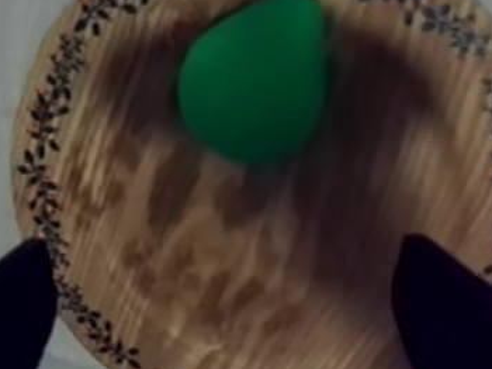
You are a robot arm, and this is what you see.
width (the pear) - 7 centimeters
